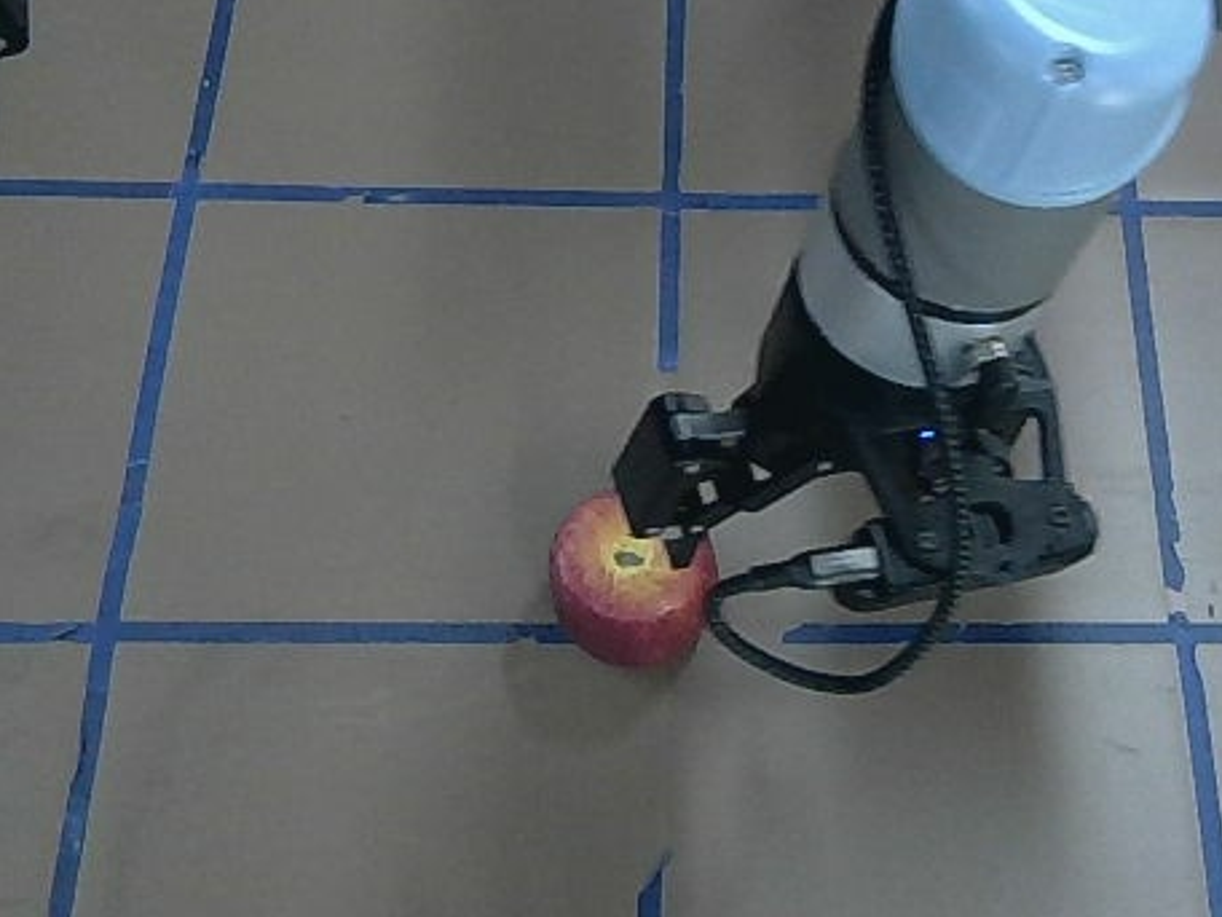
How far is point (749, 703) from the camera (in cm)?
83.5
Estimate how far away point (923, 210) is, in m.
0.505
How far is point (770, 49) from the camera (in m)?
1.020
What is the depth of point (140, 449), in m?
0.891
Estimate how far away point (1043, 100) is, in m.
0.458
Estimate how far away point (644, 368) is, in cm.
91.8
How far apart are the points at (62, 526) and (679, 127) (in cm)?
36.4
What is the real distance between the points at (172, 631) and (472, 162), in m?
0.287
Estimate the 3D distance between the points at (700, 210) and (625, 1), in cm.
14.5
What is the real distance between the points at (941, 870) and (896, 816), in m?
0.030
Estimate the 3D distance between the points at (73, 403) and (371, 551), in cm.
16.8
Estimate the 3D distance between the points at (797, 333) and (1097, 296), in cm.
39.9
